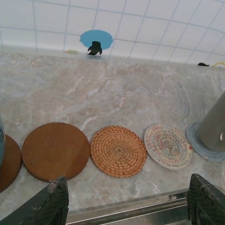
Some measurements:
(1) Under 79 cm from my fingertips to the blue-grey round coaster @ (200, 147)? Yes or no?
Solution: Yes
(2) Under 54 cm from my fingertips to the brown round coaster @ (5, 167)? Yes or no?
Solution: Yes
